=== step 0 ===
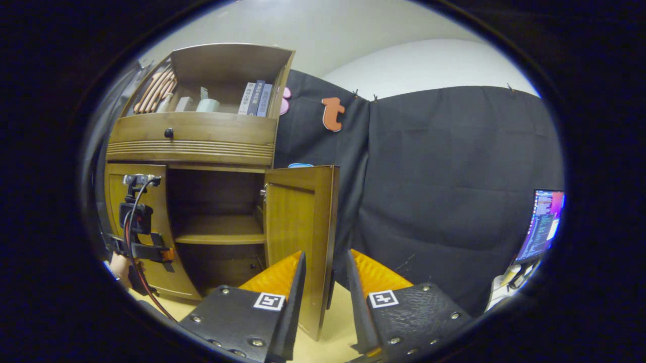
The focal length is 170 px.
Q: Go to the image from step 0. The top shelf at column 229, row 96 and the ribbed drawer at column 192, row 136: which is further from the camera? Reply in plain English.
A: The top shelf is the farther one.
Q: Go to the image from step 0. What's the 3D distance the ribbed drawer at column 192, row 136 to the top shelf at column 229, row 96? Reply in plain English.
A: ~39.7 centimetres
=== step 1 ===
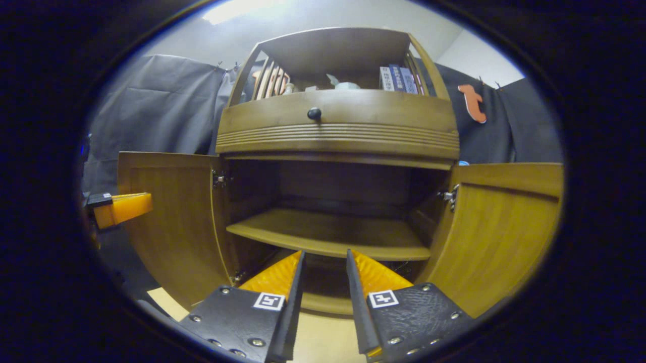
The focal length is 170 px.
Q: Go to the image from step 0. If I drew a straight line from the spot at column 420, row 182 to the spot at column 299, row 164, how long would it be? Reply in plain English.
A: The distance is about 50.6 centimetres.
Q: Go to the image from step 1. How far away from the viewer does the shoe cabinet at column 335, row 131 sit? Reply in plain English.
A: Close to 22.3 centimetres.
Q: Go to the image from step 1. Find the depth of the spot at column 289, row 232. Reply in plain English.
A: Roughly 32.9 centimetres from the viewpoint.
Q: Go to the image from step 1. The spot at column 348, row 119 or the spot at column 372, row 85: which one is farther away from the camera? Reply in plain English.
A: The spot at column 372, row 85, it's more distant.
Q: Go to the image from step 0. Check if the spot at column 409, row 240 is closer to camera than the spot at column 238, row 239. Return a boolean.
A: False
